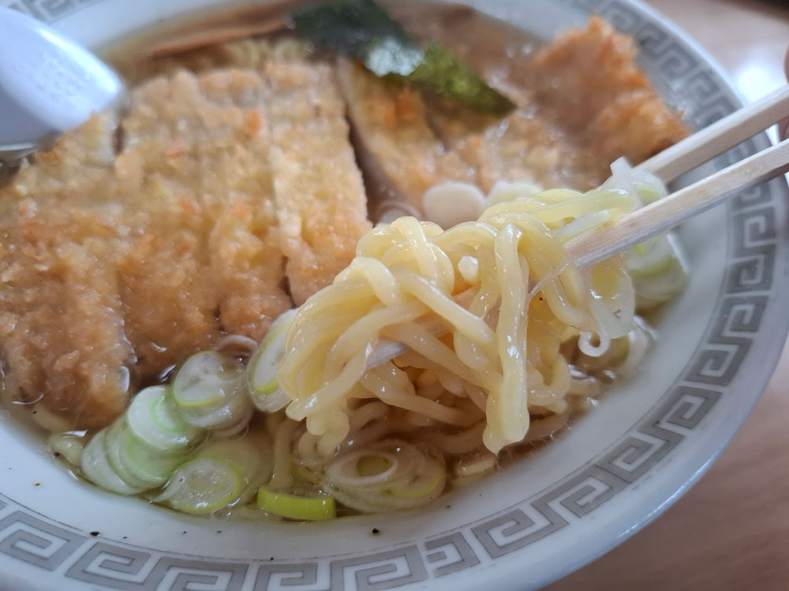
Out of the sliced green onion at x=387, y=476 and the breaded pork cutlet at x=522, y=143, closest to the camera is the sliced green onion.
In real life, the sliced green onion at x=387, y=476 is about 2.4 centimeters long.
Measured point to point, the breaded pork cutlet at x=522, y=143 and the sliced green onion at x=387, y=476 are 10.3 centimeters apart.
